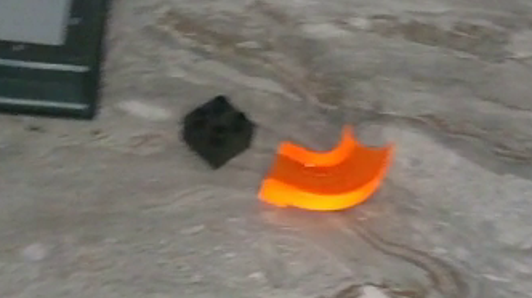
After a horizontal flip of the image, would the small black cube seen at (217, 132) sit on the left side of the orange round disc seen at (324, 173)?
No

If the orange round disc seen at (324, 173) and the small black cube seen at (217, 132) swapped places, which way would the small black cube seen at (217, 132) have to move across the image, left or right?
Right

